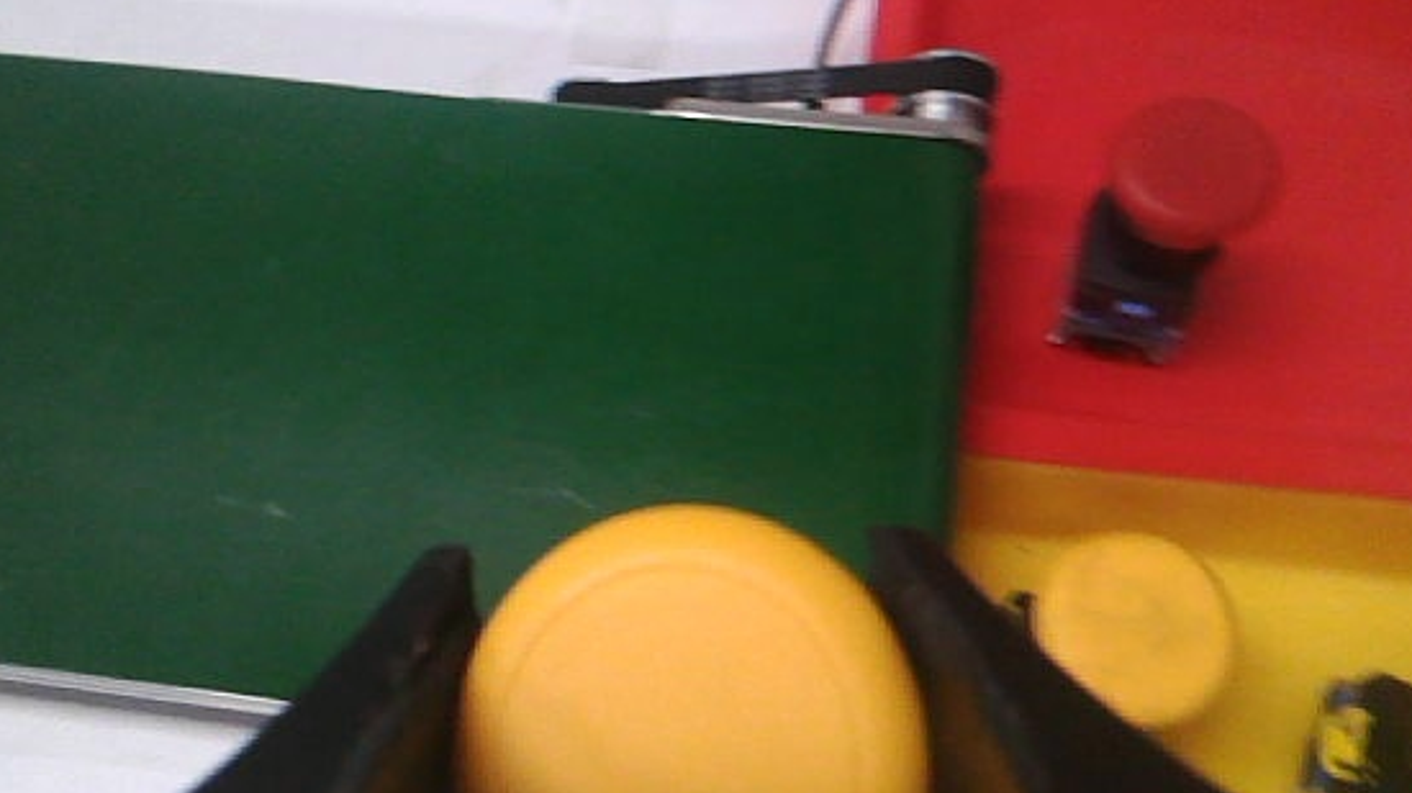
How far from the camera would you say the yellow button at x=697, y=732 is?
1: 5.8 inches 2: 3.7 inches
2: 3.7 inches
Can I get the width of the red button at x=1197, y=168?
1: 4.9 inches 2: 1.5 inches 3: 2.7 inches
2: 1.5 inches
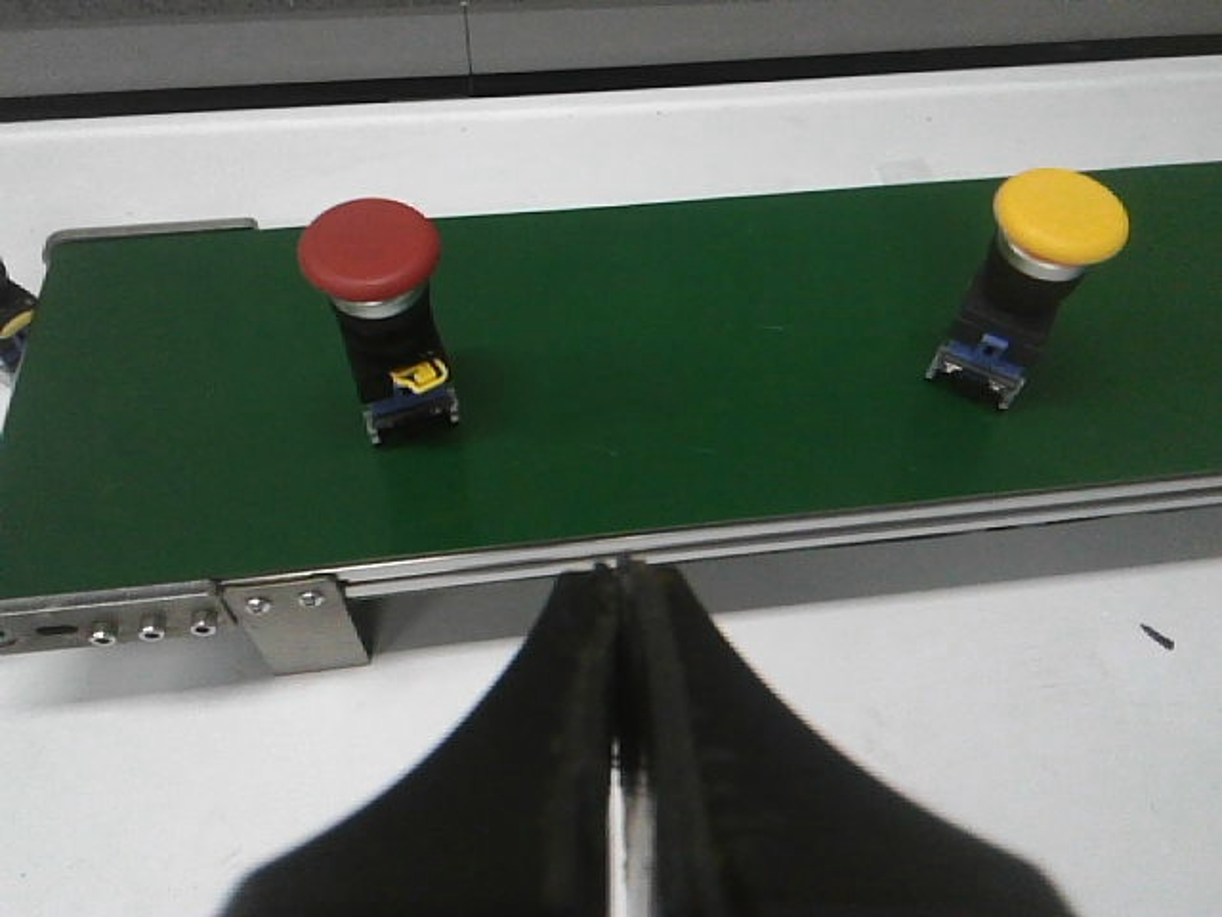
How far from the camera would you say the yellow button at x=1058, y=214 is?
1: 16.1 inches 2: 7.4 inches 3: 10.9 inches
3: 10.9 inches
